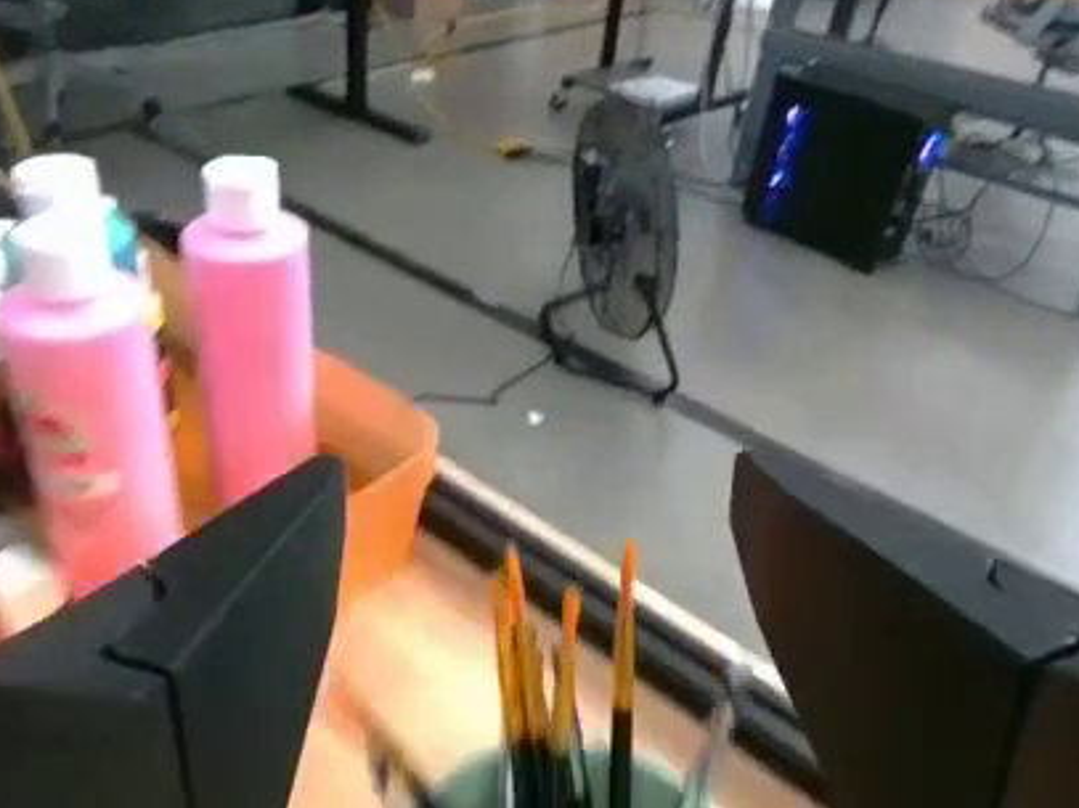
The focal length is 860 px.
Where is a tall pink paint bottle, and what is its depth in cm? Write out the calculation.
Position in the image: (247, 239)
Edges: (195, 332), (312, 327)
Size in the image = √((312 - 195)² + (332 - 327)²) = 117 px
Real size ≈ 4.7 cm
Depth = focal length × real size / size in the image = 860 × 4.7 / 117 = 34.5 cm
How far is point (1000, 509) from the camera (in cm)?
169.7
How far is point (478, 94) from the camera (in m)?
3.624
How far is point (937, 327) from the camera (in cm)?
228.2
